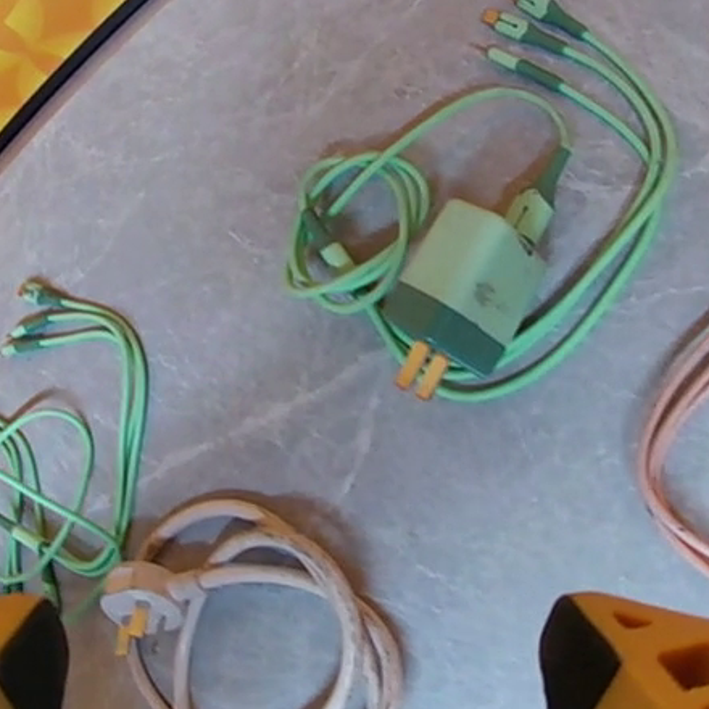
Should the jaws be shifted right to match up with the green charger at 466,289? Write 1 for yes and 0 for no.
1
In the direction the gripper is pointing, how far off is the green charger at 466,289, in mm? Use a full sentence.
The approach depth from the fingertips to the green charger at 466,289 is about 116 mm.
